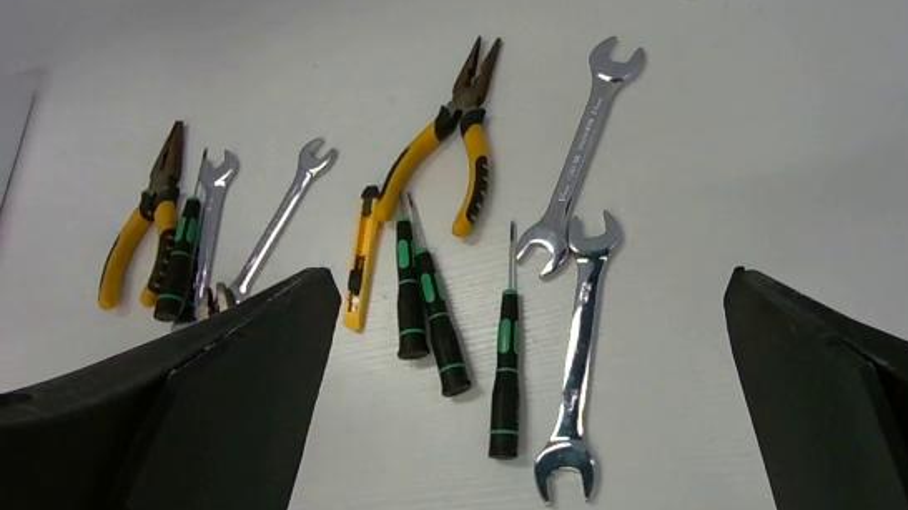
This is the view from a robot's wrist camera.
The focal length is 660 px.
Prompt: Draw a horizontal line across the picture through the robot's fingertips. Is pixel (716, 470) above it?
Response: No

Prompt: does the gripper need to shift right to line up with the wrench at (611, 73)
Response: Yes

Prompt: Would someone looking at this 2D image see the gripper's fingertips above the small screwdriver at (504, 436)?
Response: Yes

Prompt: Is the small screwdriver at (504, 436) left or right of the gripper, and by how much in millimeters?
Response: Left: 12 mm

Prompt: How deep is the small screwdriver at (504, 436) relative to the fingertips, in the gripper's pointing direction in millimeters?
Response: 52 mm

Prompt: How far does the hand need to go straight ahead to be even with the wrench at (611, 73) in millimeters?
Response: 279 mm

